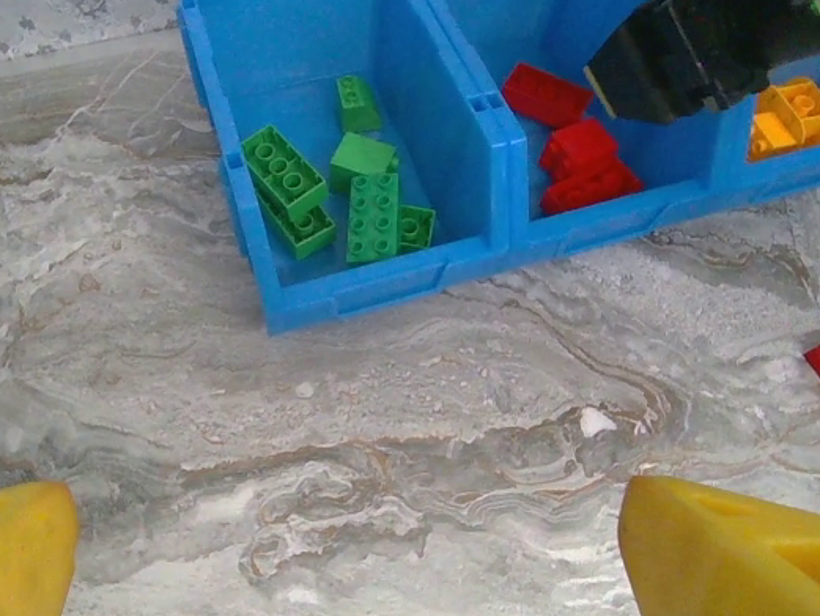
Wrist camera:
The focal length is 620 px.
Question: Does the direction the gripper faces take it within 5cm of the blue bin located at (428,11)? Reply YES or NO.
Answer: NO

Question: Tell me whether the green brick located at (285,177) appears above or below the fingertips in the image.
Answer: The green brick located at (285,177) appears above the fingertips in the image.

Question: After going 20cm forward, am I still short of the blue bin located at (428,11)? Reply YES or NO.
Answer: YES

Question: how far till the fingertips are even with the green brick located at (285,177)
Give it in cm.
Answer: 32.9cm.

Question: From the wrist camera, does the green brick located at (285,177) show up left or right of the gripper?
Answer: Easy: left.

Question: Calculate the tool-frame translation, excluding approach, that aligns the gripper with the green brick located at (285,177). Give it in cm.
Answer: The gripper should go 3.9cm to the left and 4.2cm down.

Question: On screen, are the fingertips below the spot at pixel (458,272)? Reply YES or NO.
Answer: YES.

